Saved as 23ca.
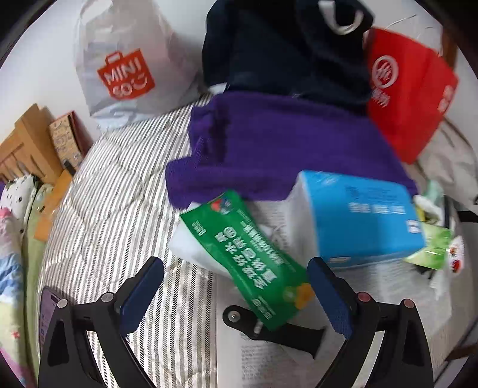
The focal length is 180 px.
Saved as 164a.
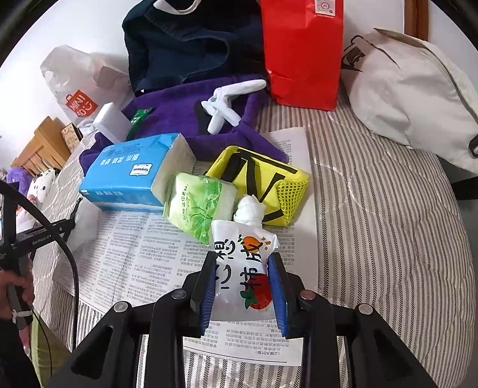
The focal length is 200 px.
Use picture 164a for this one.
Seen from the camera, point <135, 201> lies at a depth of 20.3 cm.
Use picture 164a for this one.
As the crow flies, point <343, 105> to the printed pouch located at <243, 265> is 32.9 cm.
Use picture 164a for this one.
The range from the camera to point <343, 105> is 29.0 cm.
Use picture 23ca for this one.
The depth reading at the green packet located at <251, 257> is 13.8 cm.
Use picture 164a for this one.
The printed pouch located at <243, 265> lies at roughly 10.7 cm from the camera.
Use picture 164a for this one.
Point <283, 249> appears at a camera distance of 17.0 cm.
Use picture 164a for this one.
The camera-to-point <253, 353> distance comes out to 11.6 cm.
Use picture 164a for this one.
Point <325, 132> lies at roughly 25.5 cm from the camera.
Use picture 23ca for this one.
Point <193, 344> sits 12.5 cm from the camera.
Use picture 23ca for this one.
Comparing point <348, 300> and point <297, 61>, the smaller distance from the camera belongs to point <348, 300>.
